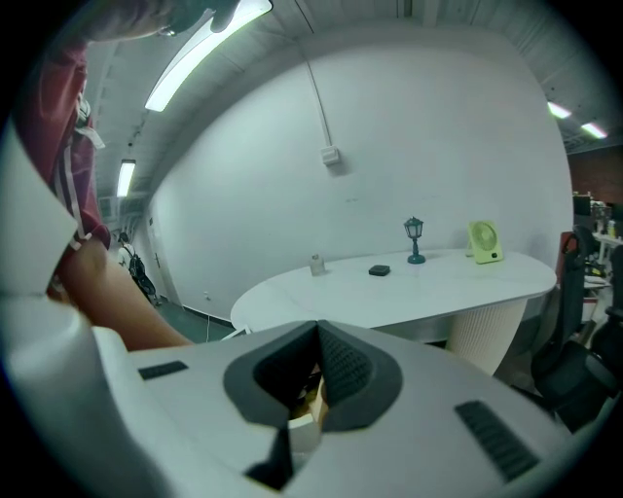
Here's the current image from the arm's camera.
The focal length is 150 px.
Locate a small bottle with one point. (x=315, y=265)
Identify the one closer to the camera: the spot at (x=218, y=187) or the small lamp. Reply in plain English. The closer one is the small lamp.
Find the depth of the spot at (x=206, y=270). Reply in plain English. Maybe 1.449m.
